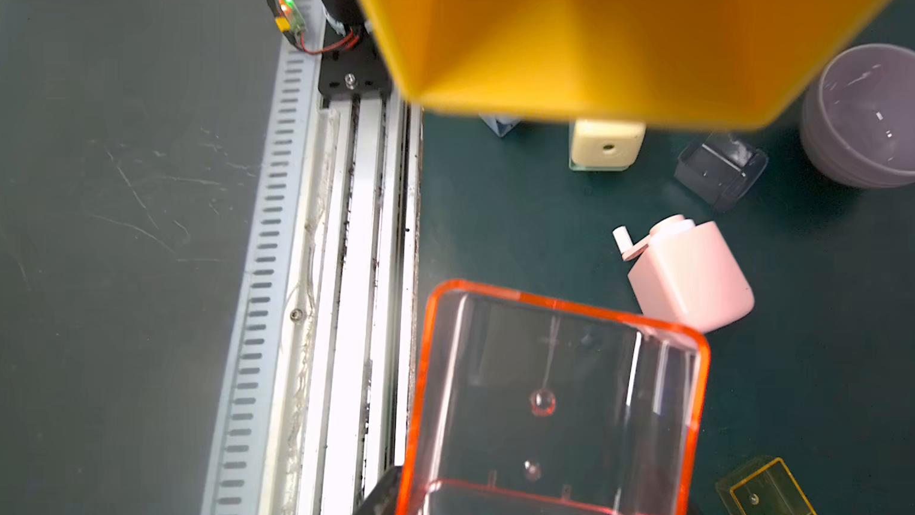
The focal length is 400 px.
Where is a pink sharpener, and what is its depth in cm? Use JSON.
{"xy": [688, 281], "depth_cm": 27.5}
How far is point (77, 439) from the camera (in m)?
0.32
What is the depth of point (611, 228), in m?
0.37
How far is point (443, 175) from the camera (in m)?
0.38
